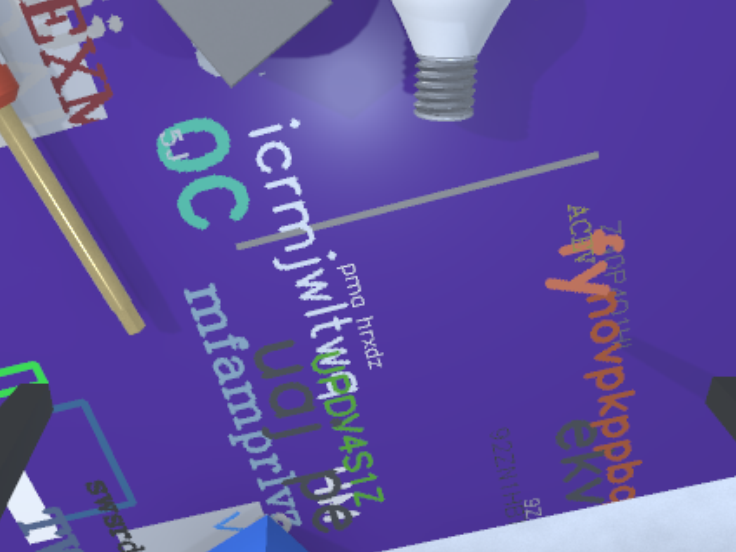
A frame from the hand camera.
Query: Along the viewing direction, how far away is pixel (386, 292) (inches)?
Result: 9 inches
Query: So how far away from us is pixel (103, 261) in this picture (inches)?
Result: 8 inches
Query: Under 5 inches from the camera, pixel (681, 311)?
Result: No
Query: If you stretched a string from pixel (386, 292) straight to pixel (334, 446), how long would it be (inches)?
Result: 3 inches
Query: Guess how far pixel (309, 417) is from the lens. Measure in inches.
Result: 10 inches
